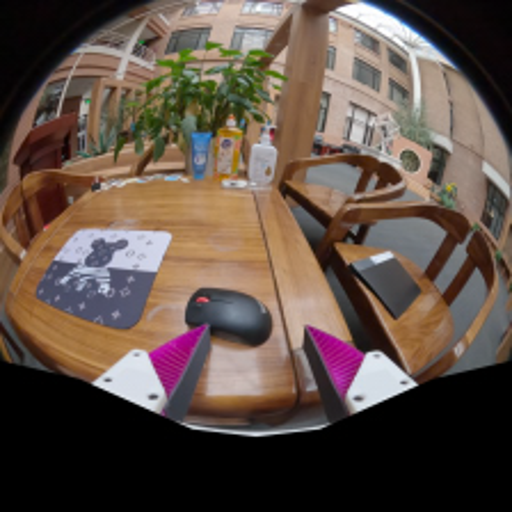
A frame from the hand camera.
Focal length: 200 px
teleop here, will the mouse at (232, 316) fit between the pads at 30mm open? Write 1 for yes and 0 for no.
0
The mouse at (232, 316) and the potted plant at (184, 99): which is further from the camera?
potted plant
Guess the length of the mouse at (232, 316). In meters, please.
0.092
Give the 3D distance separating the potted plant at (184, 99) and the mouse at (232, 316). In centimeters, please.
110.1
